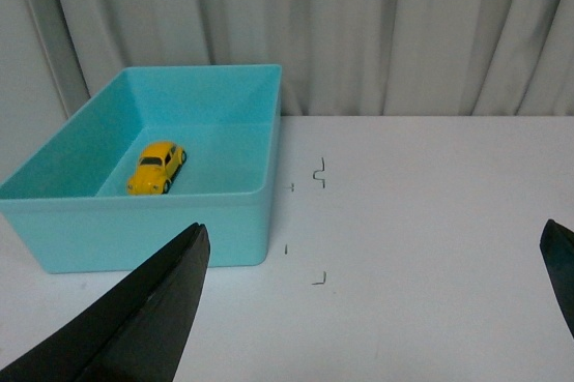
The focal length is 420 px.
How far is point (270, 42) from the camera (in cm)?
57.5
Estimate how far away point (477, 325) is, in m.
0.368
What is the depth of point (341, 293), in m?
0.393
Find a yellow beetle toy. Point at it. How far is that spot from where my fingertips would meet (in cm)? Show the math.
Where the fingertips would meet: pixel (367, 226), depth ~ 10.2 cm
Yellow beetle toy: pixel (156, 168), depth ~ 49.6 cm
Forward = object depth - fingertip depth = 49.6 - 10.2 = 39.4 cm
Right of the fingertips ~ -21.8 cm
Down from the fingertips ~ 1.3 cm
Total distance = sqrt(forward**2 + right**2 + down**2) = sqrt(39.4**2 + (-21.8)**2 + 1.3**2) = 45.0 cm
